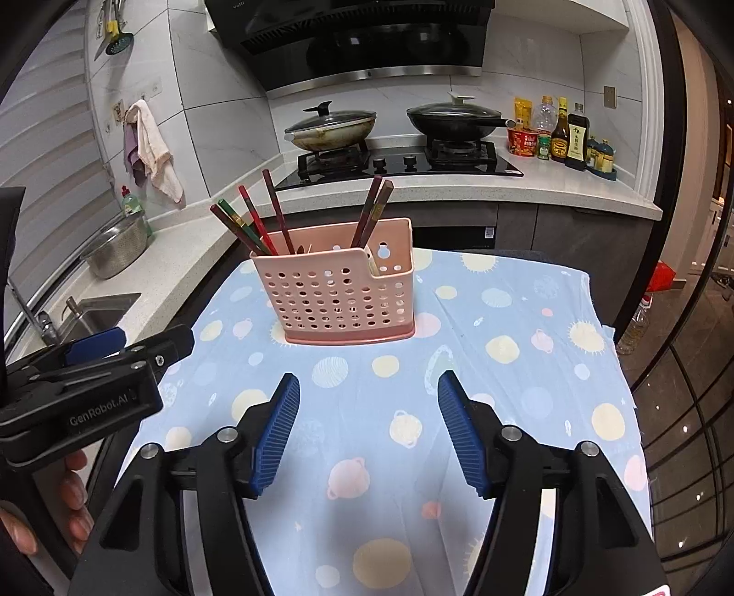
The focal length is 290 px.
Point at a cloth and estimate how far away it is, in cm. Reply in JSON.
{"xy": [370, 504], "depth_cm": 22.4}
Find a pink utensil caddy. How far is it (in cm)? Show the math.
Location: (327, 299)
Endpoints: (266, 290), (412, 278)
Span in the image = √((412 − 266)² + (290 − 278)²) = 146 px
Actual span ≈ 17.7 cm
Depth = focal length × actual span ÷ span in the image = 290 × 17.7 ÷ 146 = 35.2 cm
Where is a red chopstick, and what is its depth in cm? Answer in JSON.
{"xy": [243, 191], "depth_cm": 31.8}
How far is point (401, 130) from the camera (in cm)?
103.9
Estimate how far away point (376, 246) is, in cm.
35.2
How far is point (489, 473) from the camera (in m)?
0.062
